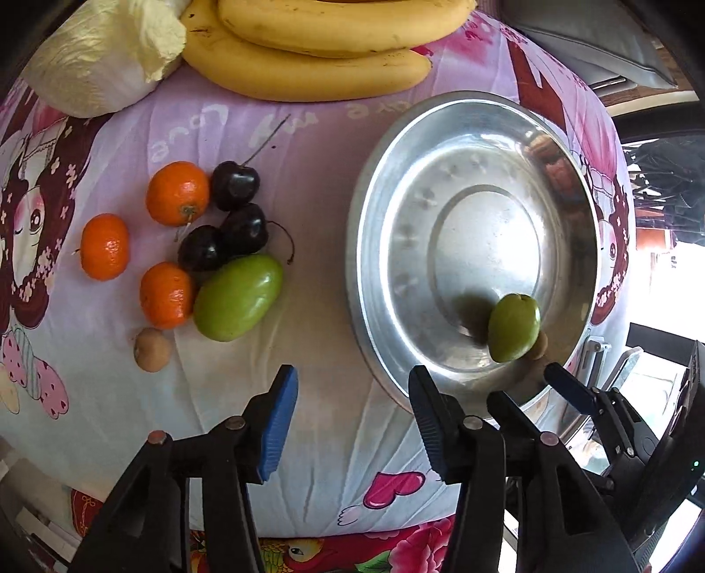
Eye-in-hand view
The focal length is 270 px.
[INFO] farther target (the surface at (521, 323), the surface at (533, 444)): the surface at (521, 323)
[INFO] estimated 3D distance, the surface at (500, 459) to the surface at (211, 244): 15.9cm
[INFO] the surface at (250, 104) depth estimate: 13.9cm
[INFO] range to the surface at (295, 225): 15.6cm
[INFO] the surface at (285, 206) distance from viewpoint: 15.4cm
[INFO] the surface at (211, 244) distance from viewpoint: 13.3cm
